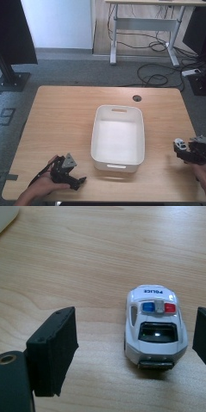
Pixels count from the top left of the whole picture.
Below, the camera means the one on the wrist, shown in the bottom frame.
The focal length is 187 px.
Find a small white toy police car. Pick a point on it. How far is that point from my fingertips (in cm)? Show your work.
Where the fingertips would meet: at (133, 319), depth ~ 11.2 cm
Small white toy police car: at (155, 327), depth ~ 11.5 cm
Forward = object depth - fingertip depth = 11.5 - 11.2 = 0.3 cm
Right of the fingertips ~ 1.4 cm
Down from the fingertips ~ 0.5 cm
Distance = sqrt(forward**2 + right**2 + down**2) = sqrt(0.3**2 + 1.4**2 + 0.5**2) = 1.5 cm
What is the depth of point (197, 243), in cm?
20.0
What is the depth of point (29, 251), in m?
0.198
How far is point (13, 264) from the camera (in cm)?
18.9
